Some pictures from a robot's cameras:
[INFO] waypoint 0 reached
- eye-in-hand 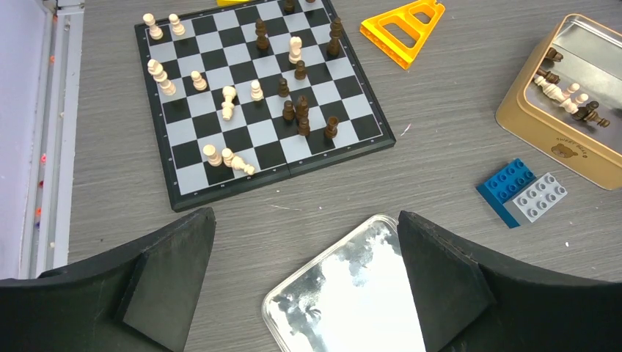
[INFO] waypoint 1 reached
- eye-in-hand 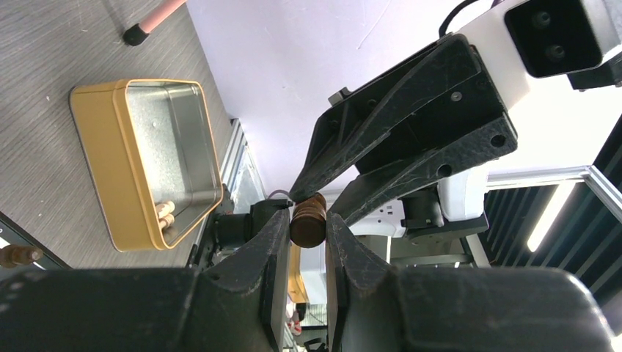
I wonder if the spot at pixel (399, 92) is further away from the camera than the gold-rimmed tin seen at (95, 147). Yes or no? no
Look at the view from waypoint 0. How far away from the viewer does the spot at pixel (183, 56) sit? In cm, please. About 43.0 cm from the camera.
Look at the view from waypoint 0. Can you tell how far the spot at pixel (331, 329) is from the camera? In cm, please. The spot at pixel (331, 329) sits about 34.0 cm away.
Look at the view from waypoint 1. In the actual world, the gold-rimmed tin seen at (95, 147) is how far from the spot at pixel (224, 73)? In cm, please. Close to 42.8 cm.
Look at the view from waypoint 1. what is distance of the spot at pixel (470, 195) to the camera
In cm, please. Approximately 42.5 cm.
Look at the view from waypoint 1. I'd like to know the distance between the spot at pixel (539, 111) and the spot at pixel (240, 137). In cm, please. It's about 72.3 cm.
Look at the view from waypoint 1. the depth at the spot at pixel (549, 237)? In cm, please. Around 292.5 cm.
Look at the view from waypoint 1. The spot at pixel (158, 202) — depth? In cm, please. It's 42.3 cm away.
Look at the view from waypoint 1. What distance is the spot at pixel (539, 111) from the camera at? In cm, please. I'd estimate 75.0 cm.
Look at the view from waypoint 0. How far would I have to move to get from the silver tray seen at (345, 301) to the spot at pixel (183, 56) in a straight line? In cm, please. Roughly 37.6 cm.
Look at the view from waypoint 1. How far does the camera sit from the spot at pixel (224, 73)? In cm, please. The camera is 69.0 cm from the spot at pixel (224, 73).
